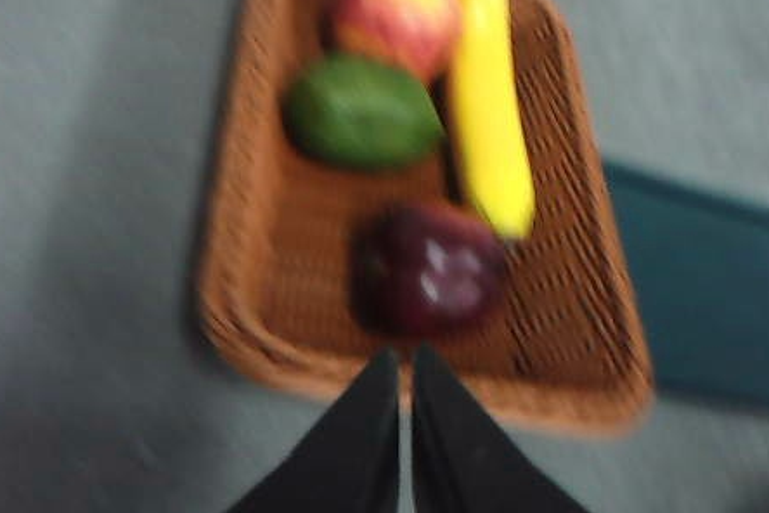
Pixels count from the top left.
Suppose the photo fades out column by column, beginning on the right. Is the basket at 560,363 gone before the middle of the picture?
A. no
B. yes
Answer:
B
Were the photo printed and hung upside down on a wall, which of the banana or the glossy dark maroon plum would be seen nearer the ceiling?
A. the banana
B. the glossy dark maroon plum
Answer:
B
